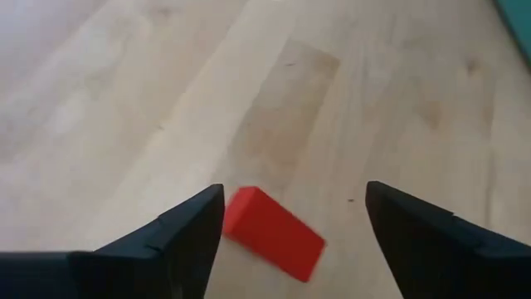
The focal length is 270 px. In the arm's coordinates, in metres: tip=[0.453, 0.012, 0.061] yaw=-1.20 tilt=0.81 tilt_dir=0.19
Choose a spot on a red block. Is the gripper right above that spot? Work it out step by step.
Red block: pixel (262, 227)
Going straight down, the gripper lands at: (271, 220)
Offset right in the picture: about -0.006 m
Offset up in the picture: about -0.003 m
Picture right, in the arm's axes = (cos(yaw), sin(yaw)) = (cos(-1.20), sin(-1.20)) = (0.362, -0.932)
Picture up, in the arm's axes = (-sin(yaw), cos(yaw)) = (0.932, 0.362)
Move = offset right * picture right + offset up * picture up = -0.006 * (0.362, -0.932) + (-0.003) * (0.932, 0.362) = (-0.005, 0.005) m
Target = tip + move = (0.453, 0.012) + (-0.005, 0.005) = (0.448, 0.017) m
Length of the move = sqrt((-0.005)^2 + 0.005^2) = 0.007 m
Lined up (within 0.02 m)? 0.007 < 0.02, so yes
